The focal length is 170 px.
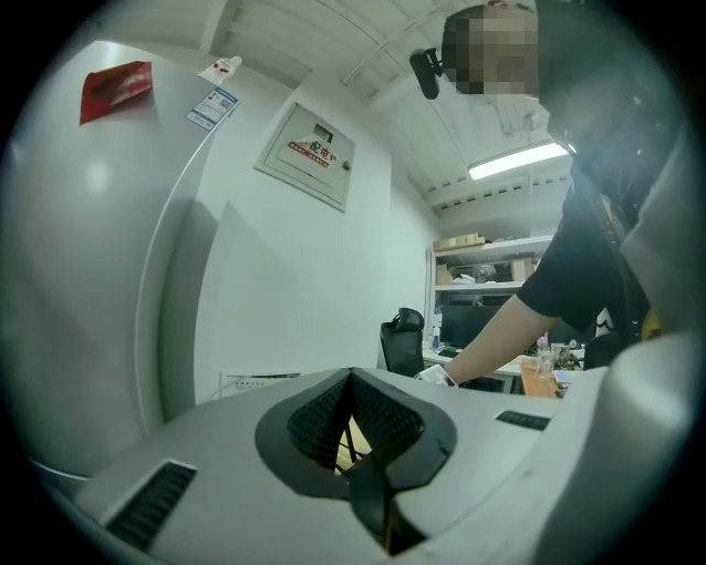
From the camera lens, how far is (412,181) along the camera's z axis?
1.91m

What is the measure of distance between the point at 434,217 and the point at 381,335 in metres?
2.15

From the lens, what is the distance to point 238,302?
492mm

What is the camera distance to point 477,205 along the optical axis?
6.726ft

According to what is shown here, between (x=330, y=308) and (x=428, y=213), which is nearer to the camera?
(x=330, y=308)

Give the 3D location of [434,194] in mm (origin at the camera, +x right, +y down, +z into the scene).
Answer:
(1168, -1268, 2108)

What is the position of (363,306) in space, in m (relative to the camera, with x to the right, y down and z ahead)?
(0.056, 0.126, 0.875)

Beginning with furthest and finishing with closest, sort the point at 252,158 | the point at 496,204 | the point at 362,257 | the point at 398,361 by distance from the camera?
the point at 496,204 → the point at 398,361 → the point at 362,257 → the point at 252,158

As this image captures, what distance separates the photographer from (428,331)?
68.38 inches

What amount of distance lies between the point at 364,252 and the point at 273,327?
588mm

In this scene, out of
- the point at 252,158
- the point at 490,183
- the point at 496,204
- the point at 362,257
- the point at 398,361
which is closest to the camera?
the point at 252,158

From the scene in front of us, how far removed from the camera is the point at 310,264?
682 mm

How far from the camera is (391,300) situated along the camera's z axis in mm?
1383

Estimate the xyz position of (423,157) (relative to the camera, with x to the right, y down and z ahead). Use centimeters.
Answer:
(82.0, -145.8, 160.7)

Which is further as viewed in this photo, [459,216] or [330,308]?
[459,216]

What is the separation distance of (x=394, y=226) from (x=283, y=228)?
1.14 metres

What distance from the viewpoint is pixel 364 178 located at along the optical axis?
3.082 feet

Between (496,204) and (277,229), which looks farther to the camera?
(496,204)

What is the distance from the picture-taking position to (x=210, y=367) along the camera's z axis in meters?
0.41

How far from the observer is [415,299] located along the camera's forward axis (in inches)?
66.65

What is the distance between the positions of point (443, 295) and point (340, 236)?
2029mm

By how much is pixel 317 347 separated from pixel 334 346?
0.09m

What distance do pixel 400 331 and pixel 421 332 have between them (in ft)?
0.93
